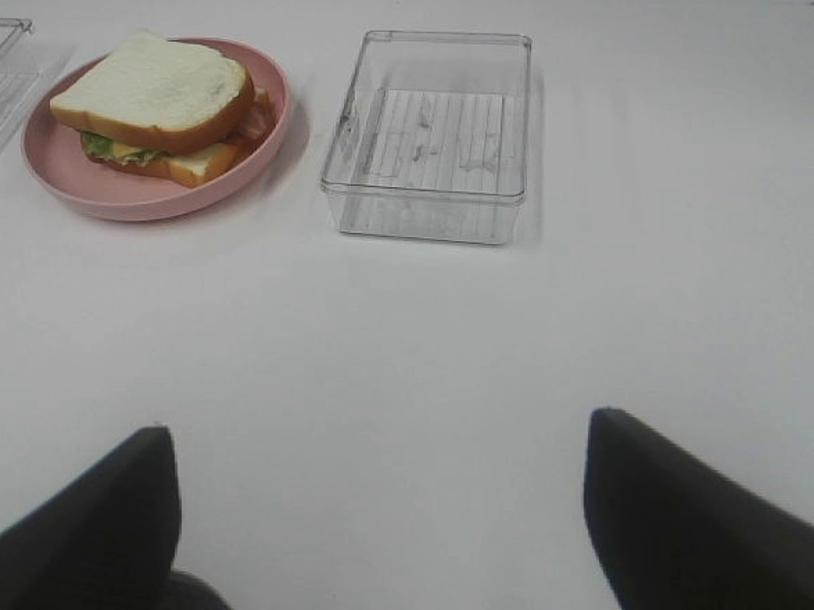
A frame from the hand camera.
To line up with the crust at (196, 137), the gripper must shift left.
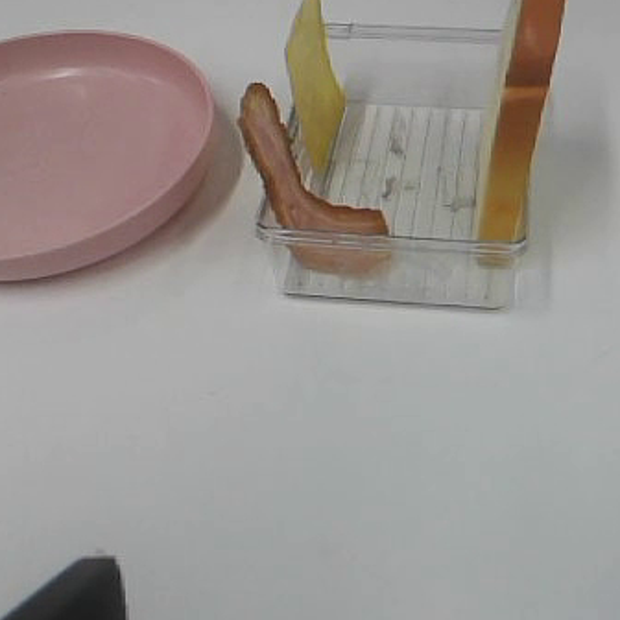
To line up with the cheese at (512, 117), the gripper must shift right.
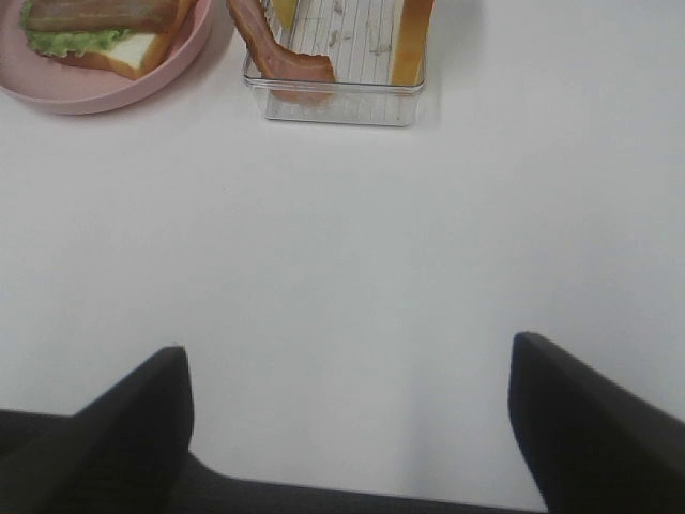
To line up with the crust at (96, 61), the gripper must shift left.
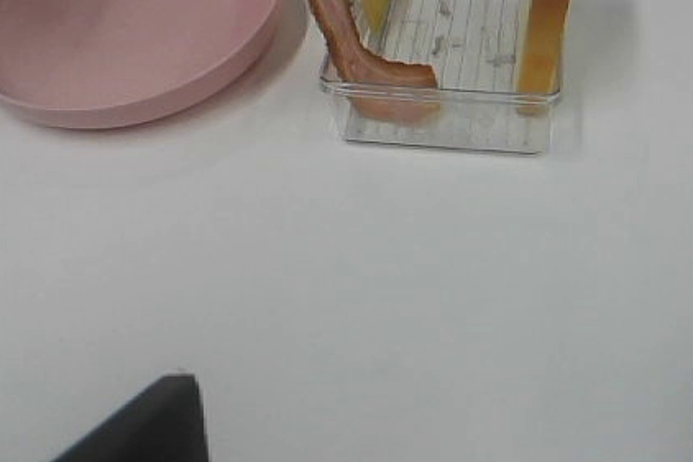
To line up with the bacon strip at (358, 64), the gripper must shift left.
